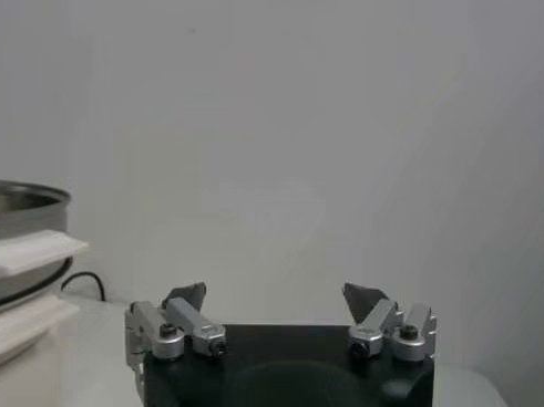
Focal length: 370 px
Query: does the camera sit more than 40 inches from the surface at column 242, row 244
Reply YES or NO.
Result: NO
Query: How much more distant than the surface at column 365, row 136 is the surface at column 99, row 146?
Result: 4.3 inches
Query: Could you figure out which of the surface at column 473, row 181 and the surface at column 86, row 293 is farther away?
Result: the surface at column 86, row 293
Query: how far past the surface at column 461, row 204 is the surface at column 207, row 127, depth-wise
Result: 3.2 inches
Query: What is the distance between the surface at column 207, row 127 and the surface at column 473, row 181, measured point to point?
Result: 15.2 inches
